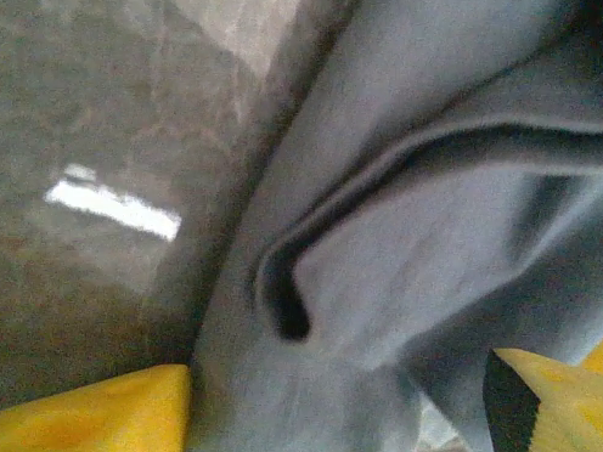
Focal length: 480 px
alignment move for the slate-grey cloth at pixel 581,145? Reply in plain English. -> Relative to where the gripper currently aims, the slate-grey cloth at pixel 581,145 lies 5.0 centimeters right and 3.9 centimeters up.
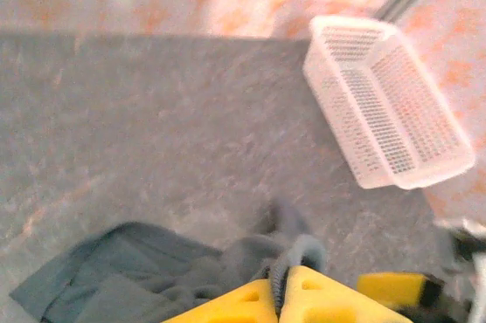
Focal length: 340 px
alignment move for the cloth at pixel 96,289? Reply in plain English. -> Relative to where the gripper currently aims, the cloth at pixel 96,289 lies 18.8 centimeters left and 20.0 centimeters down.
